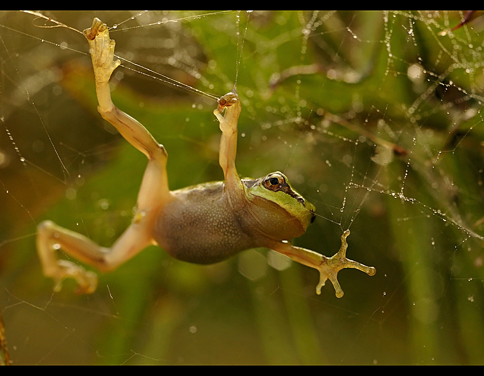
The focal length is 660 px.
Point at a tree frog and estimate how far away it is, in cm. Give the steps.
Position in the image: (189, 207)
Edge pixels: (41, 223), (373, 268)
Apparent span = √((373 − 41)² + (268 − 223)²) = 335 px
True span ≈ 7.9 cm
Depth = focal length × true span / apparent span = 660 × 7.9 / 335 = 15.6 cm
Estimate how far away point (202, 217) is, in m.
0.155
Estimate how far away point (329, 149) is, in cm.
20.4
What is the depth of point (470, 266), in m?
0.175
